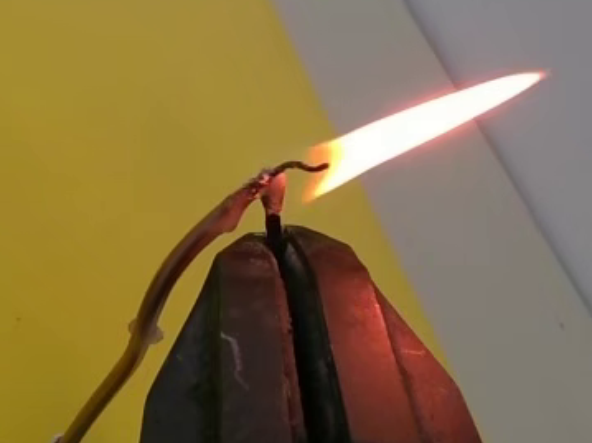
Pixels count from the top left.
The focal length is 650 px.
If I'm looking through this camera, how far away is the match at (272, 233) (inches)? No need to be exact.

It's roughly 4 in from the lens.

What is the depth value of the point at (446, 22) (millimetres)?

Around 681 mm.

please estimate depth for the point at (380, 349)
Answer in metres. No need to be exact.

Looks like 0.07 m.

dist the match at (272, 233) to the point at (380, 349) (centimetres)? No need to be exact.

Best guess: 3 cm.

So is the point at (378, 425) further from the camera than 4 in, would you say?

no

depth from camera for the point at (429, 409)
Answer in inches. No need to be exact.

Around 3 in.

